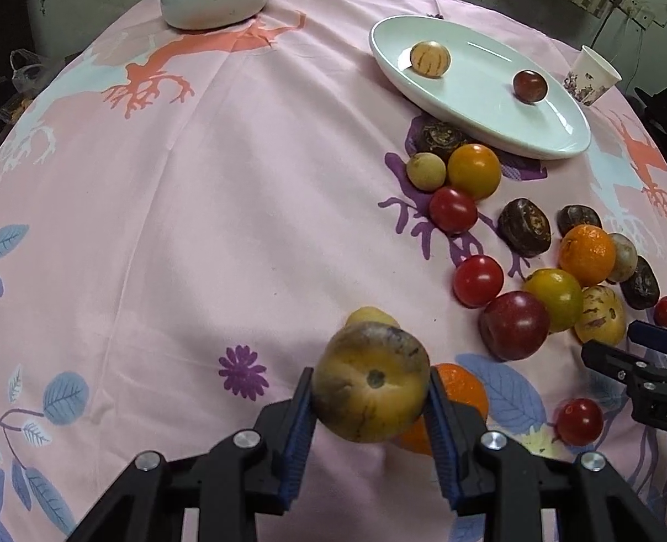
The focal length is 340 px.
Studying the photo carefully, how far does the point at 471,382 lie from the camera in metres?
0.139

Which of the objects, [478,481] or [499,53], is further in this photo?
[499,53]

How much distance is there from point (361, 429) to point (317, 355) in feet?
0.258

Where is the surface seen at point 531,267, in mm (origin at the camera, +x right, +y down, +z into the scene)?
(141, -4, 213)

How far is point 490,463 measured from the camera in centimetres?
6.2

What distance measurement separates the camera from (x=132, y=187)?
0.653ft

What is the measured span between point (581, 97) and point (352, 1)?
1.163 feet

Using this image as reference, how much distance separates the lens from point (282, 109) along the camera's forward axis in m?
0.249

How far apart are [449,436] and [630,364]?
14.7 cm

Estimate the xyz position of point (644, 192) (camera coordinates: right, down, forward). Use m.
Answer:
(0.392, -0.110, 0.289)

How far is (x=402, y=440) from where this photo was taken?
0.141 m

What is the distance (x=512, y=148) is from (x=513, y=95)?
0.148 metres

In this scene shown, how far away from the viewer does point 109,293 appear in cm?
16.6

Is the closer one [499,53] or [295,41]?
[295,41]

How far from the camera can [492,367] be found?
0.179 m

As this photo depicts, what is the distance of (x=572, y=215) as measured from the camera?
227 millimetres

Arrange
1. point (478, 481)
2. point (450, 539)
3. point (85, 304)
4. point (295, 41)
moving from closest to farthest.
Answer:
point (478, 481), point (450, 539), point (85, 304), point (295, 41)

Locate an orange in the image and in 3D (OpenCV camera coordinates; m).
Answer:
(466, 385), at (0.059, 0.051, 0.137)
